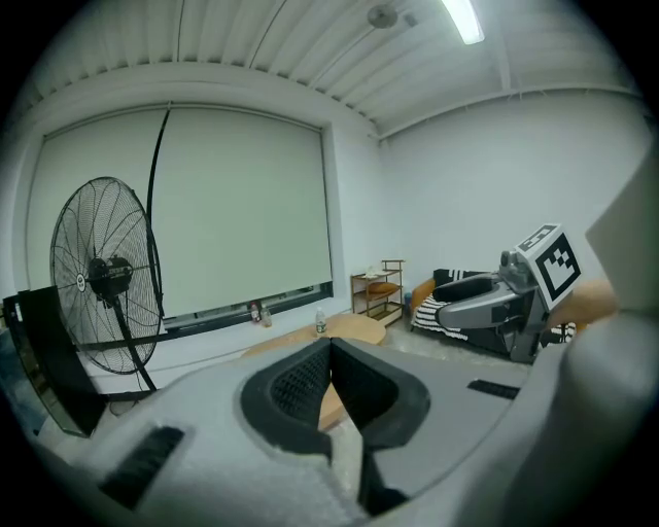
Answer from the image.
Q: Work out how far the spot at pixel (446, 137) is from the camera's viewpoint.
[a] 1.43 metres
[b] 2.49 metres
A: a
Q: Is the spot at pixel (343, 386) nearer to the camera than the spot at pixel (339, 164), or the other way round?
[a] the spot at pixel (339, 164)
[b] the spot at pixel (343, 386)
A: b
Q: What is the depth separation between the spot at pixel (390, 363) and the spot at pixel (250, 247), the farther of the two?
[a] 1.26 metres
[b] 0.40 metres
[c] 0.71 metres
[d] 0.23 metres
A: a
Q: If I'm looking through this camera, how far away is the spot at pixel (349, 297)?
[a] 1.24 metres
[b] 1.83 metres
A: b
Q: What's the depth of the spot at pixel (429, 178) in this frame?
[a] 1.76 metres
[b] 3.87 metres
[c] 2.61 metres
[d] 1.18 metres
A: a
Q: How far off is the spot at pixel (343, 386) from the spot at pixel (349, 297)?
[a] 1.79 metres
[b] 0.26 metres
[c] 0.49 metres
[d] 0.94 metres
A: a
